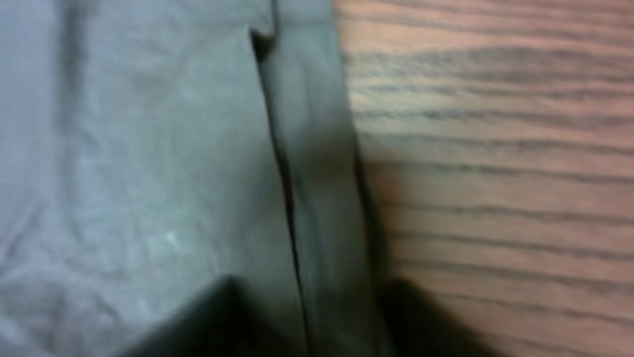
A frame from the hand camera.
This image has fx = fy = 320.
Give an estimate of the distance between the spot at pixel [534, 97] and the spot at pixel [146, 144].
1) 5.9 centimetres
2) 26.8 centimetres
3) 12.5 centimetres
3
Give an estimate of the distance between the spot at pixel [16, 226] and the spot at pixel [600, 180].
1) 19.9 centimetres
2) 37.0 centimetres
1
Give an estimate of the distance between the spot at pixel [116, 103] and the spot at pixel [509, 88].
1) 24.7 centimetres
2) 6.7 centimetres
3) 12.9 centimetres
3
The spot at pixel [16, 226] is how far from the camera?
1) 12.0 centimetres
2) 8.3 centimetres
3) 17.4 centimetres
1
Looking at this photo, what's the depth of the spot at pixel [116, 103]?
1) 11.2 centimetres
2) 53.8 centimetres
3) 24.5 centimetres
4) 118.0 centimetres
1
What is the depth value of the spot at pixel [146, 144]?
1) 5.0 centimetres
2) 11.0 centimetres
3) 24.2 centimetres
4) 53.2 centimetres
2
Depth to the spot at pixel [509, 88], please.
1) 3.4 centimetres
2) 9.6 centimetres
3) 5.7 centimetres
4) 2.1 centimetres
2
